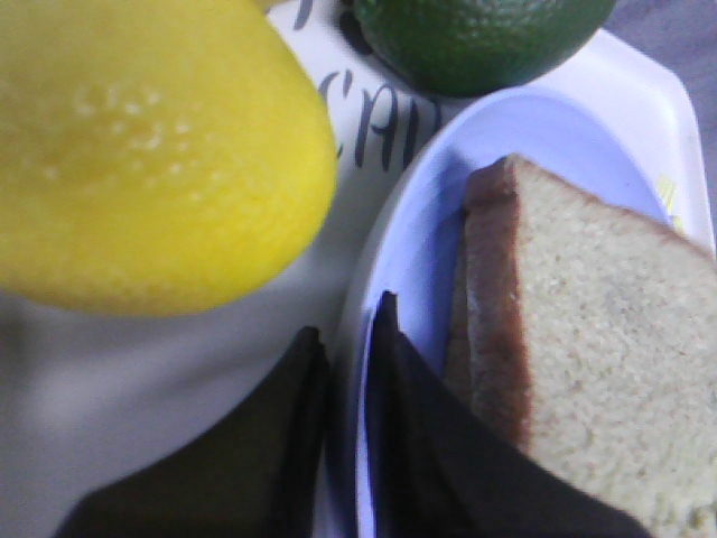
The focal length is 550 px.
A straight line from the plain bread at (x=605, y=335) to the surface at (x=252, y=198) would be 115 millimeters long.
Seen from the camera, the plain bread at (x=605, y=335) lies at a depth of 158 millimeters.
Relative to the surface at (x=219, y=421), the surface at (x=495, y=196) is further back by 81 millimeters.
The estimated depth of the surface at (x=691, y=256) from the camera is 193 millimeters.
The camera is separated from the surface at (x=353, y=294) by 133 millimeters.
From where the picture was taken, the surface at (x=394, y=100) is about 189 millimeters away.
